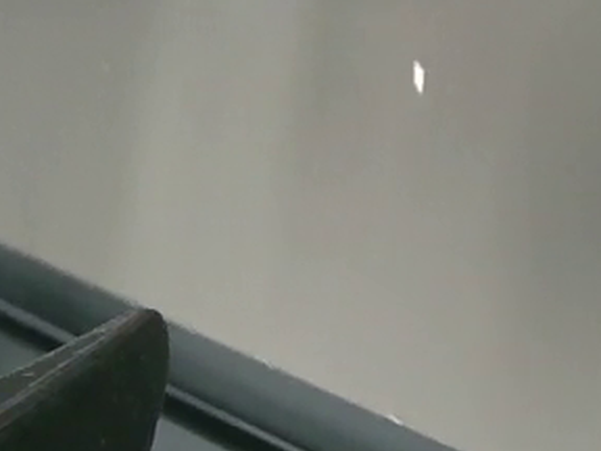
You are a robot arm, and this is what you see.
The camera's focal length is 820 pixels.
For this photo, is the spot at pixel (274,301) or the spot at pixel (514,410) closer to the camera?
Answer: the spot at pixel (514,410)
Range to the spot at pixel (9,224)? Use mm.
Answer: ~385 millimeters
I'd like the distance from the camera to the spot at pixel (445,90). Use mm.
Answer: ~260 millimeters
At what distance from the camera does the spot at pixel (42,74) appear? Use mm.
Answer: ~360 millimeters
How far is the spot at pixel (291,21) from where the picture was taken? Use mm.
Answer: ~289 millimeters
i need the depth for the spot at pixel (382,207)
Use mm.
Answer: ~279 millimeters
